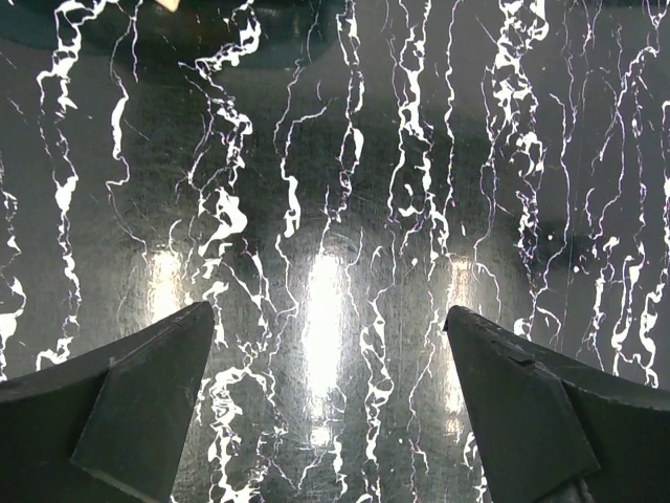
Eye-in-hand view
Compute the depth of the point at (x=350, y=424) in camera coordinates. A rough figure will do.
about 38 centimeters
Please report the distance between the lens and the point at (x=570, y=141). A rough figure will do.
about 42 centimeters
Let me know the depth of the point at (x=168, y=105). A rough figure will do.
about 33 centimeters
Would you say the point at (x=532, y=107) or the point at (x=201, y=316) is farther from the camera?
the point at (x=532, y=107)
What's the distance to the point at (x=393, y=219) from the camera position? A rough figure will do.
about 38 centimeters
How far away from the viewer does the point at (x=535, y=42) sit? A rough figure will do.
about 40 centimeters
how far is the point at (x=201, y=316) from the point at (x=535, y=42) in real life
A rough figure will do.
about 43 centimeters
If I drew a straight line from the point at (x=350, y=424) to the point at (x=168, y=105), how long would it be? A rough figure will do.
about 32 centimeters
